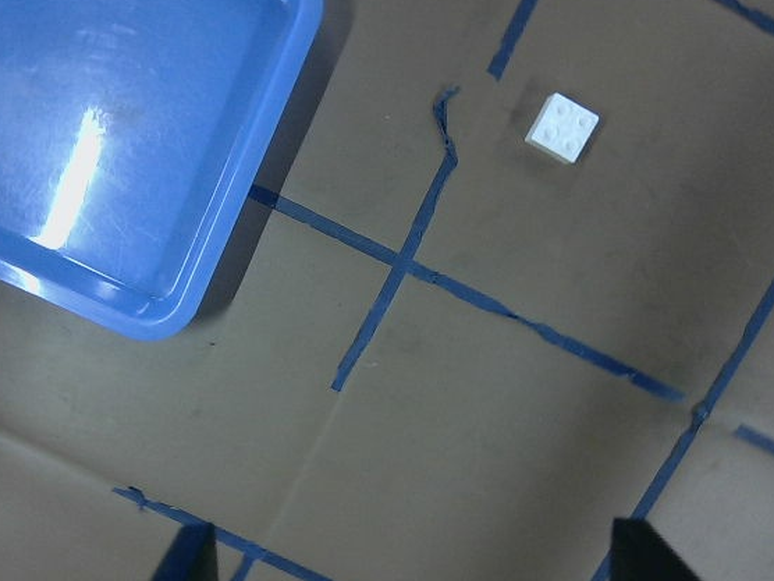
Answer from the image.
Input: Would the shallow blue plastic tray @ <98, 106> remain out ahead of the end effector after it moves 10 centimeters forward? Return a boolean.
Output: true
Input: Would the block @ <561, 128> remain out ahead of the end effector after it moves 14 centimeters forward? Return a boolean.
Output: true
Input: tell me up or down in the wrist image to point at the block @ <561, 128>
Output: up
Input: Is the gripper more to the left than the shallow blue plastic tray @ <98, 106> is? Return a boolean.
Output: false
Input: The block @ <561, 128>, left or right of the fingertips, and how much?
Output: 11.3 centimeters right
Input: how far up or down should you move the gripper, in its own frame, to line up on the shallow blue plastic tray @ <98, 106>?
Output: 16.3 centimeters up
